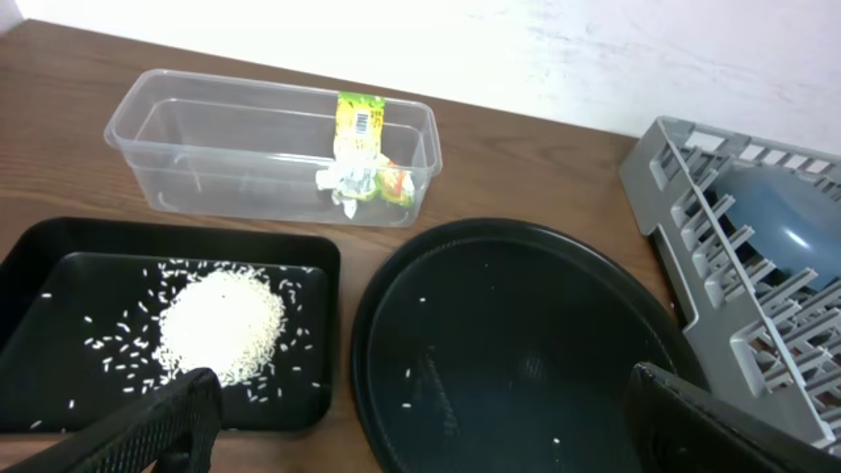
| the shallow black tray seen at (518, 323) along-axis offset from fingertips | 295 millimeters |
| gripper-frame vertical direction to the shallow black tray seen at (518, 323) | Down |
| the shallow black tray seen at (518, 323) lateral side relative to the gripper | Right |
